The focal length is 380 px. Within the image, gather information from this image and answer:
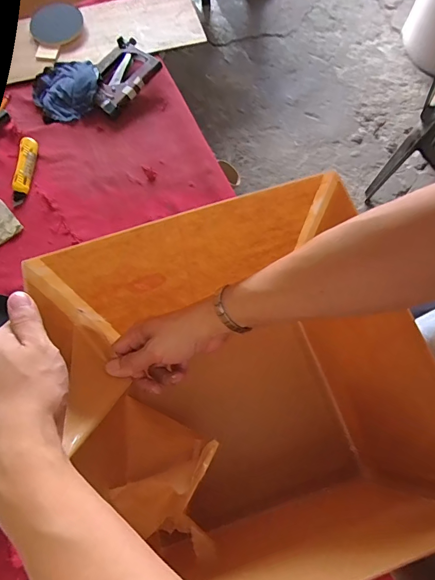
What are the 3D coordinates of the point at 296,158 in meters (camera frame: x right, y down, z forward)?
(0.359, -0.599, 1.713)

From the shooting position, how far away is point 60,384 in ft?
0.907

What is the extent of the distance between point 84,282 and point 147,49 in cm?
71.4

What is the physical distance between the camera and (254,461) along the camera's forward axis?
57.8cm

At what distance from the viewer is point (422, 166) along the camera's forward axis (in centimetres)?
171.1

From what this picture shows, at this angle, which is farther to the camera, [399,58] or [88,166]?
[399,58]

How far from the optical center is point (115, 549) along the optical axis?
8.69 inches

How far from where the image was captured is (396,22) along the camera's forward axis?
2.068m

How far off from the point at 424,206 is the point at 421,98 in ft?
6.692

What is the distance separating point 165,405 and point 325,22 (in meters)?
2.309

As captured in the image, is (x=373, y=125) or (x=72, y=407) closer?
(x=72, y=407)

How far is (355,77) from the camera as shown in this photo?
6.257 feet

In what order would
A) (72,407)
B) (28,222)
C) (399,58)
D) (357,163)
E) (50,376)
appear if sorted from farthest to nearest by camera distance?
(399,58), (357,163), (28,222), (72,407), (50,376)

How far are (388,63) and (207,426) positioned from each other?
2.139 meters

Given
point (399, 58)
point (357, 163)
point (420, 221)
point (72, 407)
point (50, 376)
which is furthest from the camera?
point (399, 58)

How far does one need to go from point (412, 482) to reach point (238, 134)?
65.73 inches

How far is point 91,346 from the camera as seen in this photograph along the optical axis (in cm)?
41.0

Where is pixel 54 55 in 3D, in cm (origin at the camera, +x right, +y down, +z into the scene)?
(-37.4, -53.7, 86.5)

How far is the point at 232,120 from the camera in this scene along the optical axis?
5.878ft

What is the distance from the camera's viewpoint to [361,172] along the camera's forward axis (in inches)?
65.93

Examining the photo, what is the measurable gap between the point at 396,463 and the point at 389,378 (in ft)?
0.385

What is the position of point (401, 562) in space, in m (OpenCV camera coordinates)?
(0.125, 0.185, 0.255)

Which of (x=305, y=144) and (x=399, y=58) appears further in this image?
(x=399, y=58)
